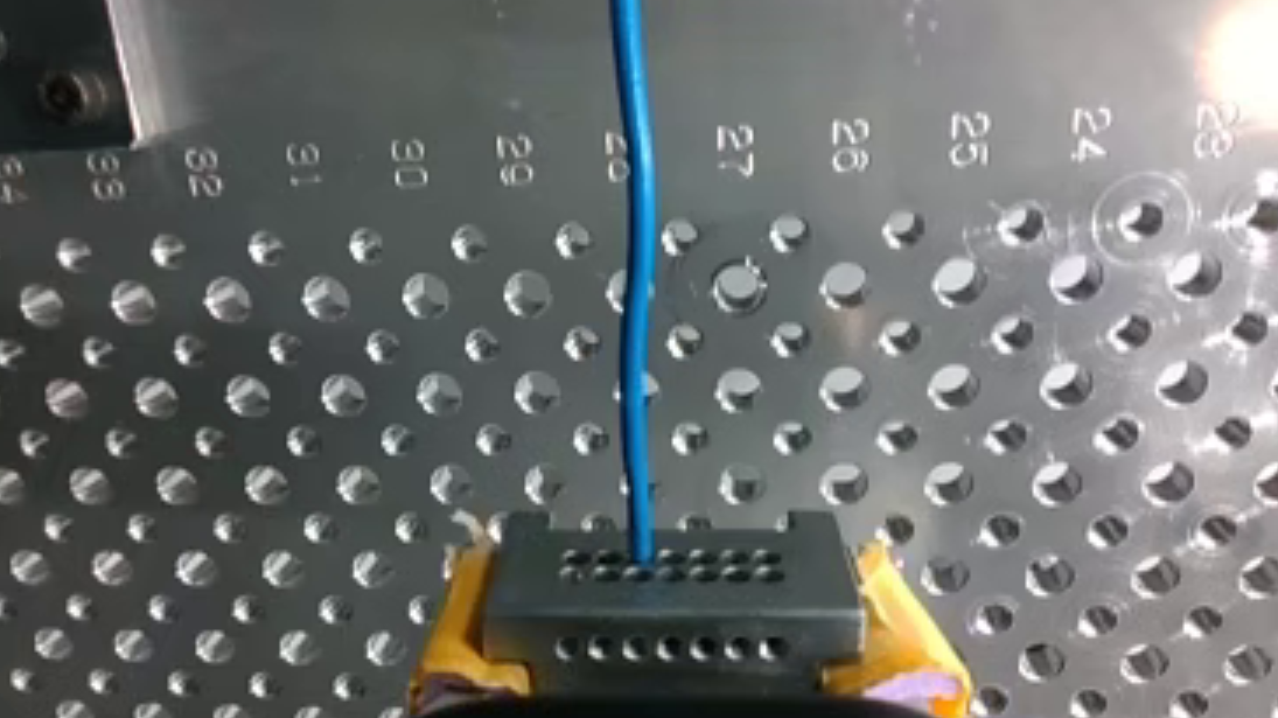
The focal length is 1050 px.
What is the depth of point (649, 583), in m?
0.12
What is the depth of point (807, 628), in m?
0.11
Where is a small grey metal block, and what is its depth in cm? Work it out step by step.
Location: (723, 621)
Edge pixels: (488, 602), (859, 602)
Size in the image = 859 - 488 = 371 px
Real size ≈ 4.0 cm
Depth = focal length × real size / size in the image = 1050 × 4.0 / 371 = 11.3 cm
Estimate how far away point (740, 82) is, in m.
0.18
